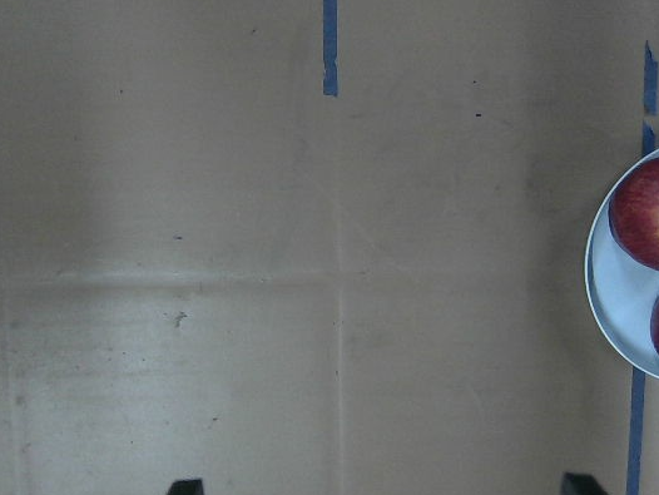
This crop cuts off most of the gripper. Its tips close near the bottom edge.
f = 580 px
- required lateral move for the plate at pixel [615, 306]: right
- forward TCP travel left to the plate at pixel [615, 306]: 0.277m
